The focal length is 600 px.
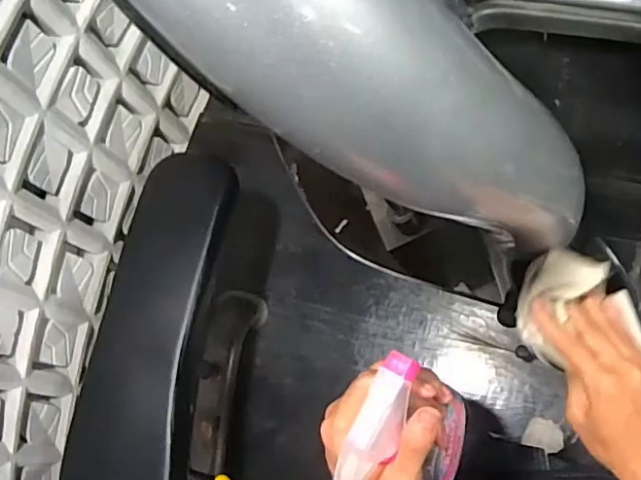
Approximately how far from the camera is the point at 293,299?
1.590 m

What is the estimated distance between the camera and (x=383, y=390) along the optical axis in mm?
327

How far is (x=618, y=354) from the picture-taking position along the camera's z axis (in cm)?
41.1

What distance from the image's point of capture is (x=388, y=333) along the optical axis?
1.510m

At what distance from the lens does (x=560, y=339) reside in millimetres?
416

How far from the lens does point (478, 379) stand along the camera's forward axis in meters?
1.388

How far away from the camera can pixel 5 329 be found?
51.07 inches

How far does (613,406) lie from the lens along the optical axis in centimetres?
38.6

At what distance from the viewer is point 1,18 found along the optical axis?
3.556ft
